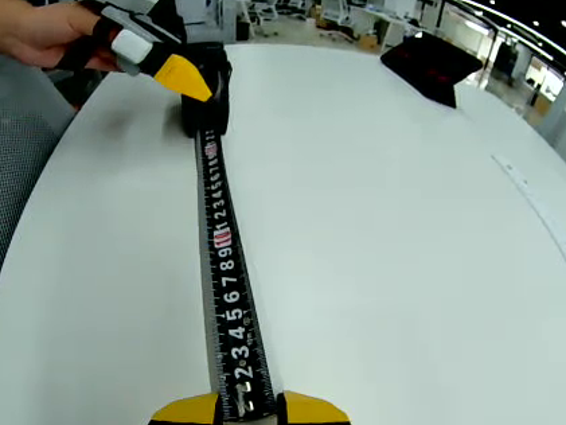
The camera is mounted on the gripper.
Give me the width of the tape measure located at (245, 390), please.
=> about 0.025 m
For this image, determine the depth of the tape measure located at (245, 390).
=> about 0.113 m
